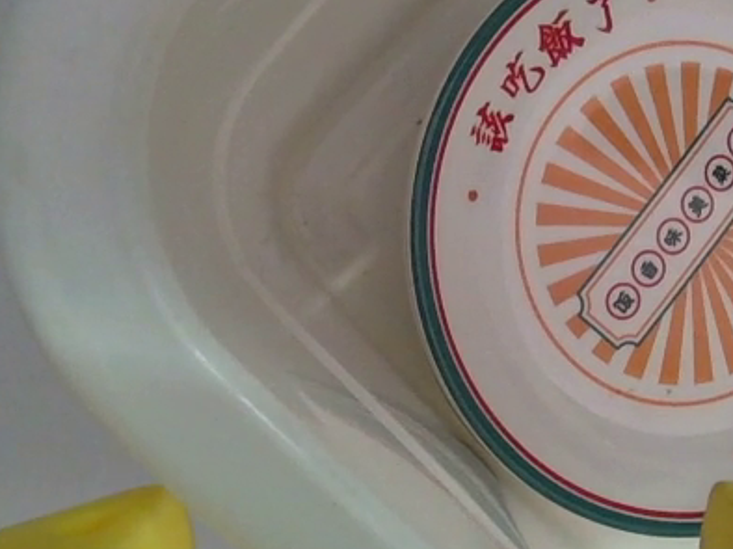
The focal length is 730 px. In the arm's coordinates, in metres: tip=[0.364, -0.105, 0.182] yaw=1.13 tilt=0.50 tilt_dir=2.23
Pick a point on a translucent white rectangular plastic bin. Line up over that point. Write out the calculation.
Translucent white rectangular plastic bin: at (213, 123)
Going straight down, the gripper lands at: (446, 520)
Offset right in the image ≈ -0.038 m
Offset up in the image ≈ 0.075 m
Image right, in the arm's axes = (cos(yaw), sin(yaw)) = (cos(1.13), sin(1.13)) = (0.427, 0.904)
Image up, in the arm's axes = (-sin(yaw), cos(yaw)) = (-0.904, 0.427)
Move = offset right × image right + offset up × image up = -0.038 × (0.427, 0.904) + 0.075 × (-0.904, 0.427) = (-0.084, -0.002) m
Target = tip + move = (0.364, -0.105) + (-0.084, -0.002) = (0.280, -0.107) m
Distance to move = √((-0.084)² + (-0.002)²) = 0.084 m
Lined up already (within 0.02 m)? 0.084 ≥ 0.02, so no
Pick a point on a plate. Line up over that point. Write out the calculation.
Plate: at (687, 220)
Going straight down, the gripper lands at: (446, 520)
Offset right in the image ≈ 0.107 m
Offset up in the image ≈ 0.042 m
Image right, in the arm's axes = (cos(yaw), sin(yaw)) = (cos(1.13), sin(1.13)) = (0.427, 0.904)
Image up, in the arm's axes = (-sin(yaw), cos(yaw)) = (-0.904, 0.427)
Move = offset right × image right + offset up × image up = 0.107 × (0.427, 0.904) + 0.042 × (-0.904, 0.427) = (0.008, 0.115) m
Target = tip + move = (0.364, -0.105) + (0.008, 0.115) = (0.372, 0.010) m
Distance to move = √(0.008² + 0.115²) = 0.115 m
Lined up already (within 0.02 m)? 0.115 ≥ 0.02, so no
